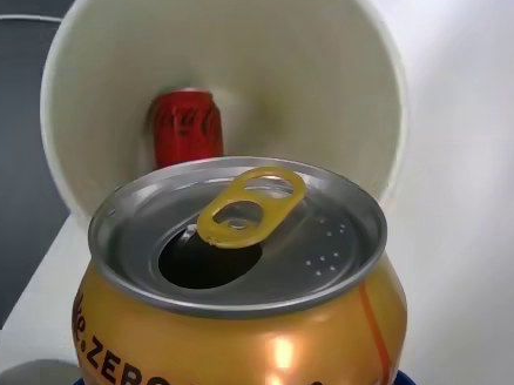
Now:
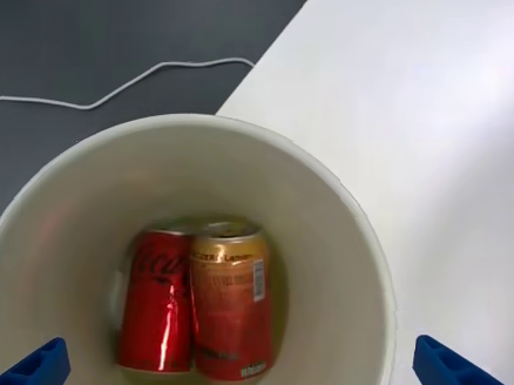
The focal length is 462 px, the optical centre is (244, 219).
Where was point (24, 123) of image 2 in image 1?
[7, 43]
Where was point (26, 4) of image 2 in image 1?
out of view
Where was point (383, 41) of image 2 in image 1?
out of view
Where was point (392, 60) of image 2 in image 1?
out of view
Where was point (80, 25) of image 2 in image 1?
out of view
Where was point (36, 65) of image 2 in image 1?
out of view
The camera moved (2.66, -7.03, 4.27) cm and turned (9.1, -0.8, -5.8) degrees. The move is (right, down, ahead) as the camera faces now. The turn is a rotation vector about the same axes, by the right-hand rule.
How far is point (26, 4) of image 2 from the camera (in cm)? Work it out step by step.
In image 1: out of view, so can't triangulate
Depth: about 126.2 cm
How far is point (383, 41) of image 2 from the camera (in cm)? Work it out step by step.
In image 1: out of view, so can't triangulate
Depth: about 50.6 cm
